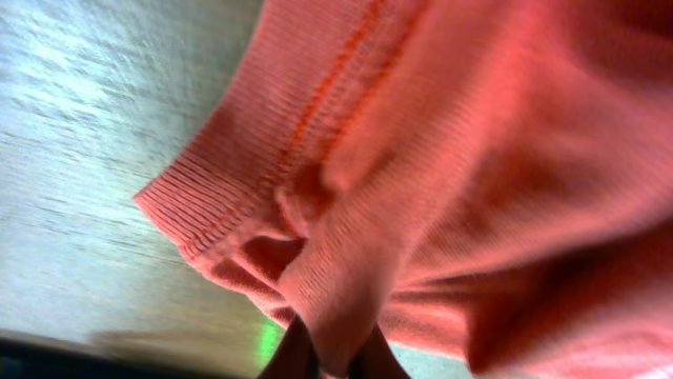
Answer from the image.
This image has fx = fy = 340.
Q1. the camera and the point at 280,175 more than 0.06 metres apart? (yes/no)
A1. yes

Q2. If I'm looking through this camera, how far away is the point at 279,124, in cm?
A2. around 7.3 centimetres

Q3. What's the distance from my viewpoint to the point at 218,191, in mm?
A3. around 83 millimetres

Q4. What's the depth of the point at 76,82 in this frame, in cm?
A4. around 7.2 centimetres

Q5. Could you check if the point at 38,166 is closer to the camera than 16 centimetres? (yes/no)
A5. yes

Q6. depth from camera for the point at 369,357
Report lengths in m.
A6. around 0.061 metres

